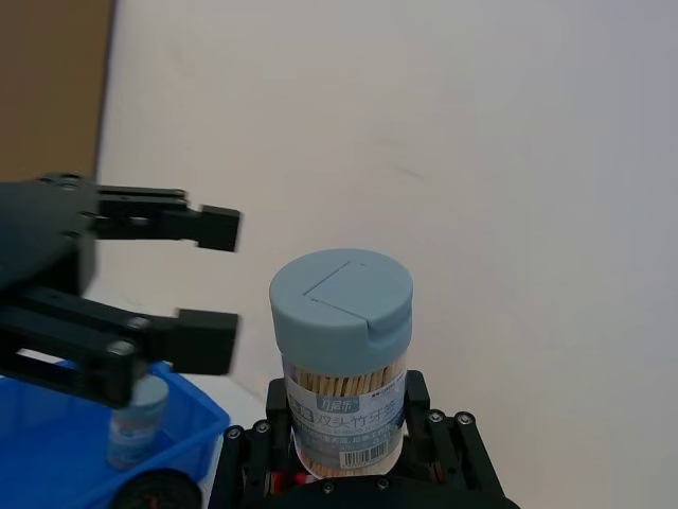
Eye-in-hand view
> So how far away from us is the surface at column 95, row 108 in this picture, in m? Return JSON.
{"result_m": 0.72}
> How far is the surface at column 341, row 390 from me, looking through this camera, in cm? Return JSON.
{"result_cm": 12}
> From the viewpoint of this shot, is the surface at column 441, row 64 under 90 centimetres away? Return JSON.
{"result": true}
